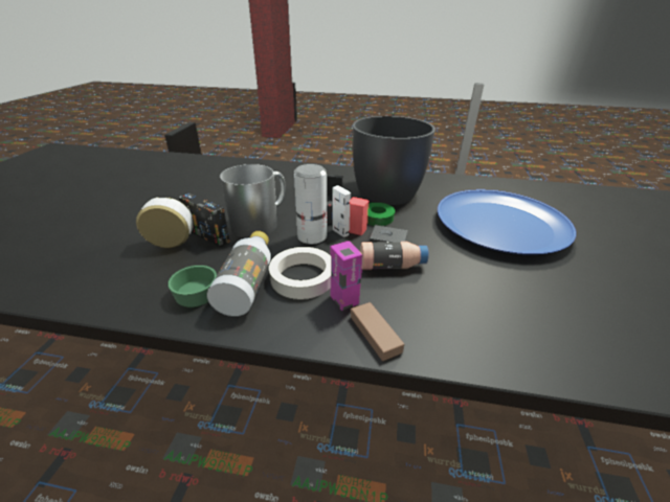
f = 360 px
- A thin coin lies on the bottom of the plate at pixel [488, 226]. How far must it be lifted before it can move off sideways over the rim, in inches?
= 0.6
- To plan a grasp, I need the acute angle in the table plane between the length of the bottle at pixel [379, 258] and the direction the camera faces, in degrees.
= 87
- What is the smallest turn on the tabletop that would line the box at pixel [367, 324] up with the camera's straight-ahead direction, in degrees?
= 26
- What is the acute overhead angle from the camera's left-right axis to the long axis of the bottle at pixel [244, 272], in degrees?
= 84
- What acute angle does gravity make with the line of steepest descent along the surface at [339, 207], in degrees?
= 0
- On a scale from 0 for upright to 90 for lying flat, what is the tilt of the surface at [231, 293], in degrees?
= 0
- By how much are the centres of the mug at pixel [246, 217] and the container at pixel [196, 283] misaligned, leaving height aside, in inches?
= 8.0
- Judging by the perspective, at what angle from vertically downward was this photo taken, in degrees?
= 56
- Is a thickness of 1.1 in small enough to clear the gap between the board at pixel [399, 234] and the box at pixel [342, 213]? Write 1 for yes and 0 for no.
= 1
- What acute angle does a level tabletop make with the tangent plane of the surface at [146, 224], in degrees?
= 90
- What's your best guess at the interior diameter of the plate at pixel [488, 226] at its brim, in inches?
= 9.5
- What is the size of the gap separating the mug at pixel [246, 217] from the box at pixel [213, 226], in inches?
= 0.8
